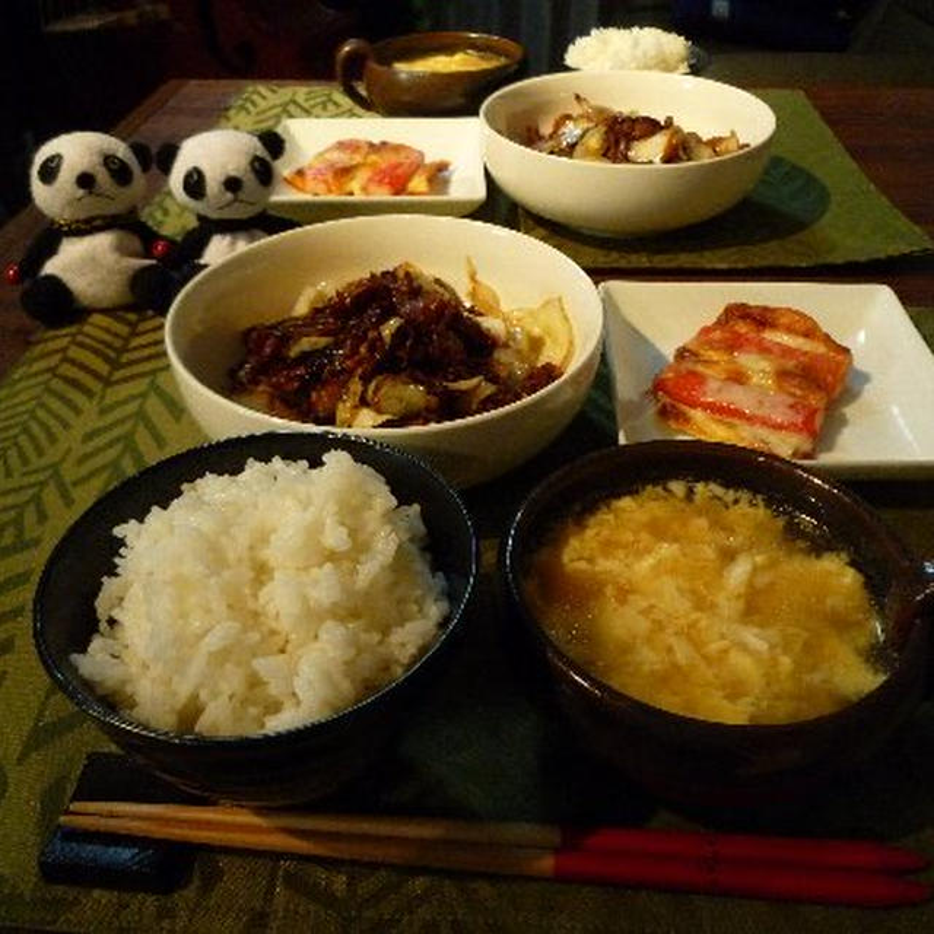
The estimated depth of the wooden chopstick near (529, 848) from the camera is 39.9 centimetres.
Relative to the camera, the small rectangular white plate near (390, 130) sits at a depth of 72.9 centimetres.
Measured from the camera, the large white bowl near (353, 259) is 56.9 centimetres away.
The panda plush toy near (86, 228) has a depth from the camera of 60.1 centimetres.
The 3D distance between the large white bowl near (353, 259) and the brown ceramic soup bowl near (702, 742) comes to 27.0 centimetres.
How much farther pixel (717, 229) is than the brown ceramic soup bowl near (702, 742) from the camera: 27.6 centimetres.
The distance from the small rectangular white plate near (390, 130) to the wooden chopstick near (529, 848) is 43.9 centimetres.
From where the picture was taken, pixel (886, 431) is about 51.9 centimetres away.
